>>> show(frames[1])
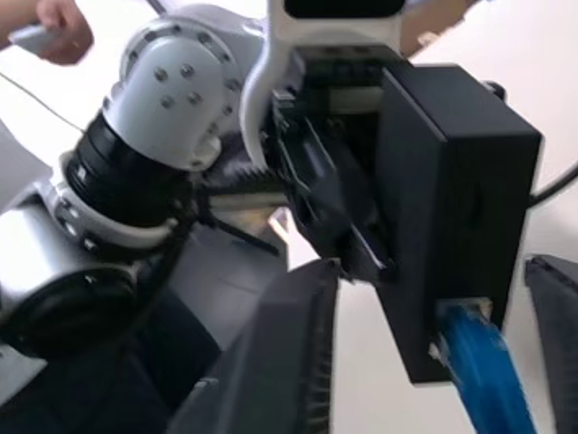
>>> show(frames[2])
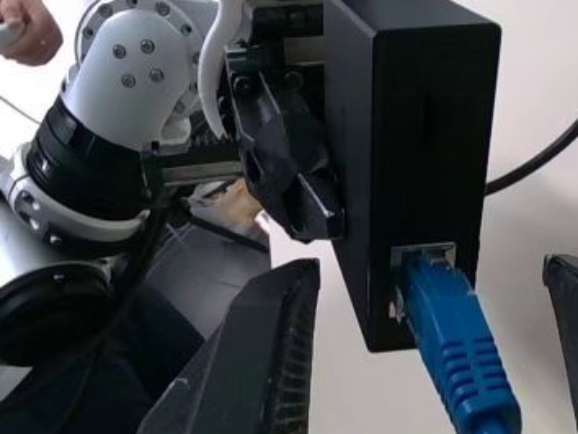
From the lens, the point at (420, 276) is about 0.11 meters away.
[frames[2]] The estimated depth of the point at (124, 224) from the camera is 0.30 meters.
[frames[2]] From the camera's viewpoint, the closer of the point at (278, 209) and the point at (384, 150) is the point at (384, 150).
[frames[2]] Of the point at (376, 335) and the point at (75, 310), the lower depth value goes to the point at (376, 335).
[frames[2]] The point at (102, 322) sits 0.30 meters from the camera.
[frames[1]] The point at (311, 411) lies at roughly 0.07 meters from the camera.
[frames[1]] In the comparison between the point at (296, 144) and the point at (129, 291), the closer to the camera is the point at (296, 144).
